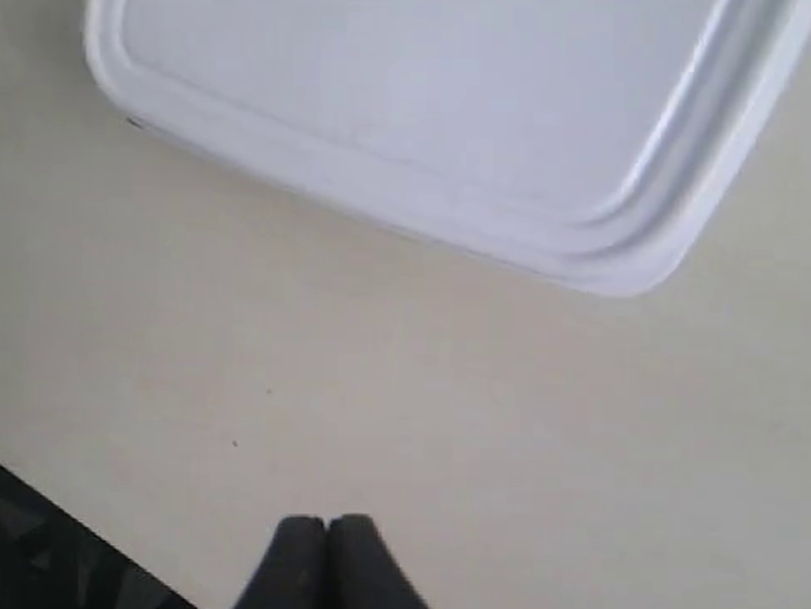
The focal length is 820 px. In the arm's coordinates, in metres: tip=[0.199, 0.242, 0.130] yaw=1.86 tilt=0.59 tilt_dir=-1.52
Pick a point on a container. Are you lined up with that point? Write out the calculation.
Container: pixel (453, 96)
Where the gripper would land: (598, 369)
Error right in the picture ≈ -0.029 m
Error up in the picture ≈ 0.075 m
Picture right, in the arm's axes = (cos(yaw), sin(yaw)) = (cos(1.86), sin(1.86)) = (-0.285, 0.958)
Picture up, in the arm's axes = (-sin(yaw), cos(yaw)) = (-0.958, -0.285)
Move = error right · picture right + error up · picture up = -0.029 · (-0.285, 0.958) + 0.075 · (-0.958, -0.285) = (-0.064, -0.049) m
Target = tip + move = (0.199, 0.242) + (-0.064, -0.049) = (0.135, 0.193) m
Distance to move = √((-0.064)² + (-0.049)²) = 0.081 m
Lined up (within 0.02 m)? 0.081 ≥ 0.02, so no
